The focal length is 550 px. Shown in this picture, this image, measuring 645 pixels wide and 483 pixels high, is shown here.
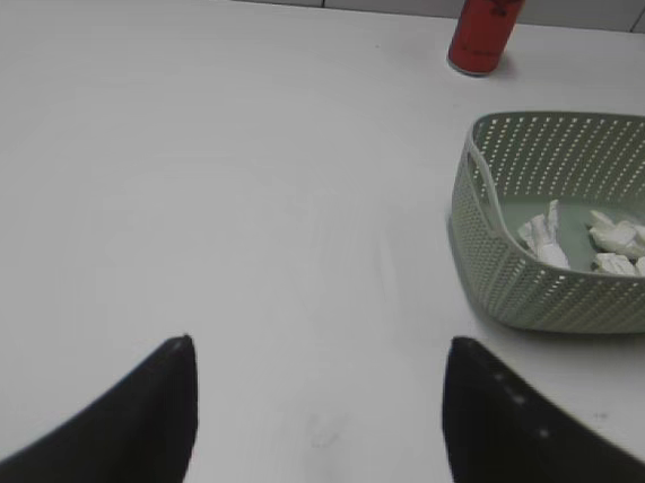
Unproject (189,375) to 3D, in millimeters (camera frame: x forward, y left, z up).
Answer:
(111, 27, -27)

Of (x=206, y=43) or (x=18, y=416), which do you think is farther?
(x=206, y=43)

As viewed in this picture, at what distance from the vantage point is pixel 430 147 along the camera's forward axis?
1.673 ft

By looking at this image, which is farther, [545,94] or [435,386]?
[545,94]

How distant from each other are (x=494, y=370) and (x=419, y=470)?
26.1cm

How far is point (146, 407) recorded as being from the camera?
0.290 feet

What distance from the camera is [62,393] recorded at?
34.0 cm

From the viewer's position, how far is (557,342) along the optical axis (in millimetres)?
396

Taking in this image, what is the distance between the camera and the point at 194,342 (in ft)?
1.211

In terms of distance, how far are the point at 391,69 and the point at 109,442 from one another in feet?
1.811

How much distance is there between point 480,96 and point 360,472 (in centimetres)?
39.2

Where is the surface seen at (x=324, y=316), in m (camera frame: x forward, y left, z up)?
(0.390, -0.002, -0.053)

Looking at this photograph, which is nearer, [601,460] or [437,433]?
[601,460]

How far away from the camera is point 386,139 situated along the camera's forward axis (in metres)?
0.511

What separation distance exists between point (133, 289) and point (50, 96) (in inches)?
9.11

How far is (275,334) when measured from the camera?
14.87 inches

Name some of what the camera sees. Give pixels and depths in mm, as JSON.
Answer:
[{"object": "wads", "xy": [621, 240], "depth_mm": 432}]

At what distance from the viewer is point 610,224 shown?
0.447 meters
